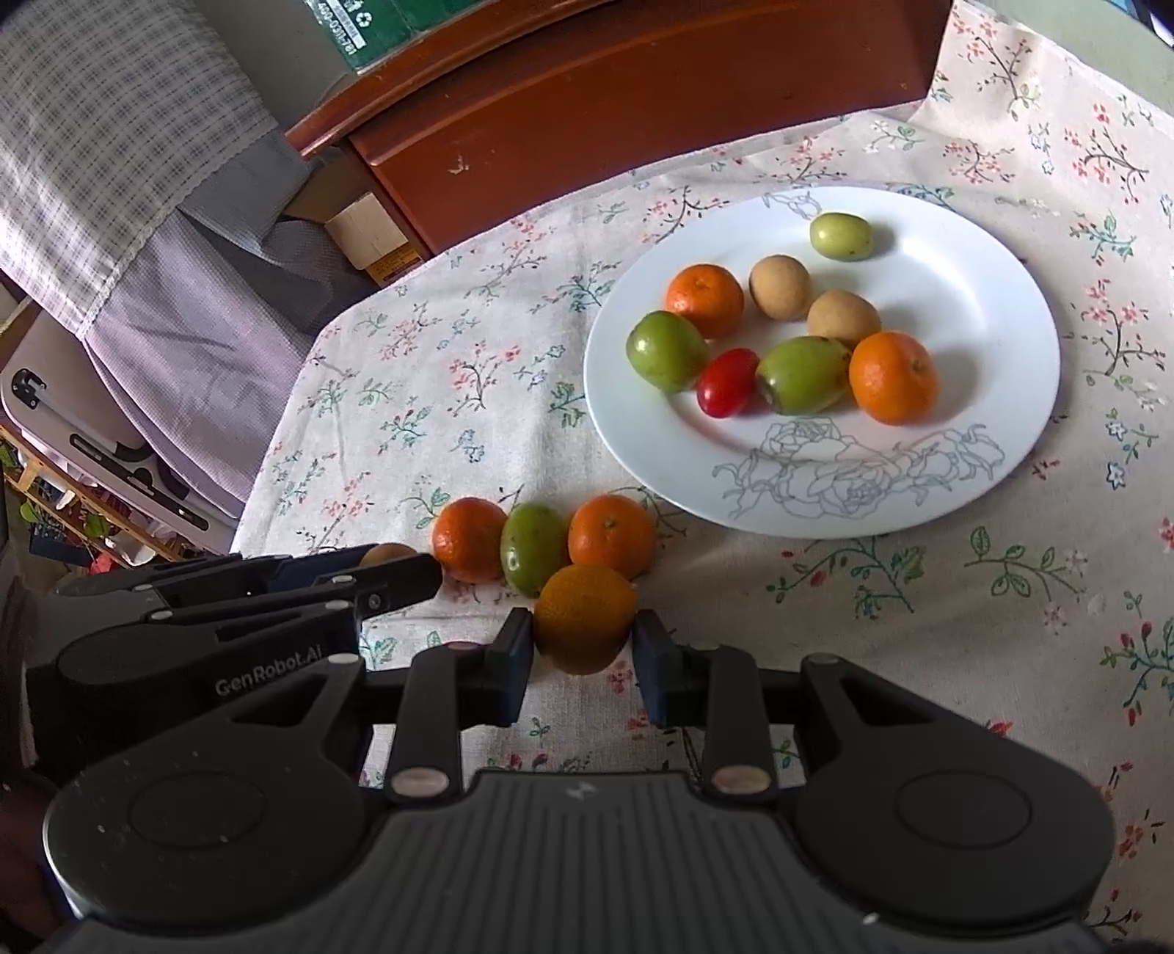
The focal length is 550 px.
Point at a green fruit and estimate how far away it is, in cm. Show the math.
Location: (666, 349)
Opposite edges: (635, 327), (699, 374)
Size in the image = sqrt((699 - 635)**2 + (374 - 327)**2) = 79 px
Real size ~ 3.1 cm
Depth = focal length * real size / size in the image = 550 * 3.1 / 79 = 21.6 cm
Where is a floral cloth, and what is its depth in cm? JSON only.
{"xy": [1025, 610], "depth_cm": 11.9}
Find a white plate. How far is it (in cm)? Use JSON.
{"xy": [833, 475], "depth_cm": 16.4}
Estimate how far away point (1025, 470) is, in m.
0.137
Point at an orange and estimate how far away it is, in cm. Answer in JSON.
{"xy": [890, 372], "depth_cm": 15.1}
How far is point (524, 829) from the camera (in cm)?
4.9
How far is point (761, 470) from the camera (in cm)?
17.7
